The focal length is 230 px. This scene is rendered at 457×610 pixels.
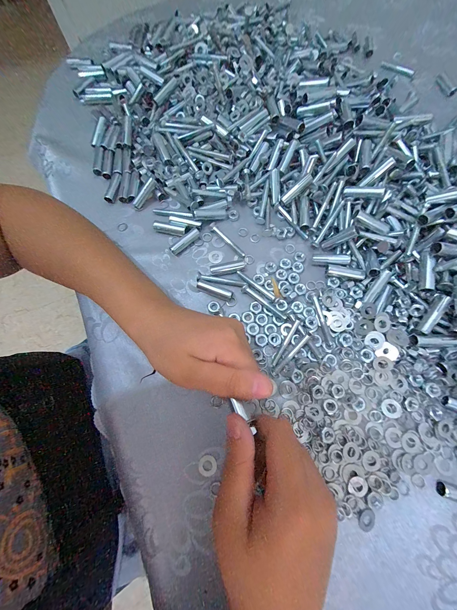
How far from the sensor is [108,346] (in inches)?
9.59

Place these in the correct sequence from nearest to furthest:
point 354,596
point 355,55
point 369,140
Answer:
point 354,596
point 369,140
point 355,55

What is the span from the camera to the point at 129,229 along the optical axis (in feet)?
0.943

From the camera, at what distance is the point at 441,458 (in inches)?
8.24

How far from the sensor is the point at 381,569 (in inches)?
7.41

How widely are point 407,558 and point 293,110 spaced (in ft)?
1.521

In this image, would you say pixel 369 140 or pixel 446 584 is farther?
pixel 369 140

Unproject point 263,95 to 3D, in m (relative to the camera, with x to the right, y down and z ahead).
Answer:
(0.045, -0.268, 0.300)

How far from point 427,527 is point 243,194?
14.45 inches

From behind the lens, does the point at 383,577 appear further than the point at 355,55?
No

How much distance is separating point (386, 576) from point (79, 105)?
2.090 ft

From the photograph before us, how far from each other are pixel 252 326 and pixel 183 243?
125 mm

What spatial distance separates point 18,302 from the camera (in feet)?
3.356

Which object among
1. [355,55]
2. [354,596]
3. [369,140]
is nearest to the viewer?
[354,596]

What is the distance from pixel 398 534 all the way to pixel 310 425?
0.106 meters

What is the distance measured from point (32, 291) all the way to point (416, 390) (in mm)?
1326

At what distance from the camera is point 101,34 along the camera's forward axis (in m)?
0.405

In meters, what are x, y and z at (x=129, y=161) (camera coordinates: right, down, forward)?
(-0.128, -0.185, 0.302)

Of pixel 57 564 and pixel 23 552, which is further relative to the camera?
pixel 57 564

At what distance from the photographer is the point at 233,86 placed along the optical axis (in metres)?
0.308

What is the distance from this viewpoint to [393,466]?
0.207 metres

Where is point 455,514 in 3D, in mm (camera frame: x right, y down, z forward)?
(192, 177, 198)

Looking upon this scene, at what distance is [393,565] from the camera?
0.189 metres
